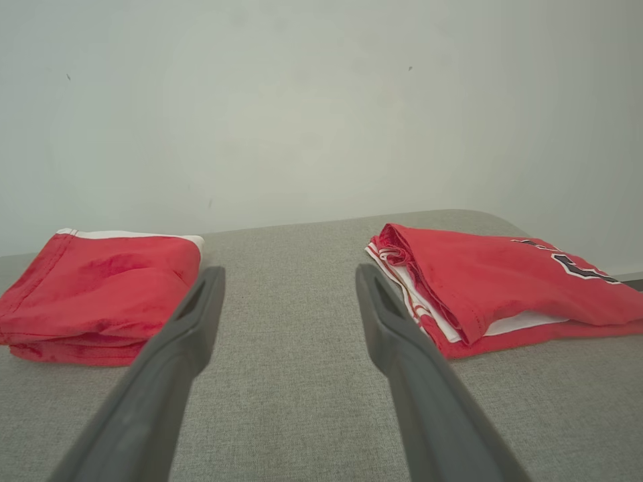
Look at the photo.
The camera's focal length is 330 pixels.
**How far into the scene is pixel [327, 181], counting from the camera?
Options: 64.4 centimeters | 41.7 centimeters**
64.4 centimeters

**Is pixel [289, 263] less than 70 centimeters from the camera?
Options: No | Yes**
Yes

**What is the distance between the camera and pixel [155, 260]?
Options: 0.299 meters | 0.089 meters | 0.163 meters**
0.299 meters

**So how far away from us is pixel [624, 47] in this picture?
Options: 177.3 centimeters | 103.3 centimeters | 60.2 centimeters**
60.2 centimeters

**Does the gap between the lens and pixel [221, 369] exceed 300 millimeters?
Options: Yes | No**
No

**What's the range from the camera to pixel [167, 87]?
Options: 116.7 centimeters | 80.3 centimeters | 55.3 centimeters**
55.3 centimeters

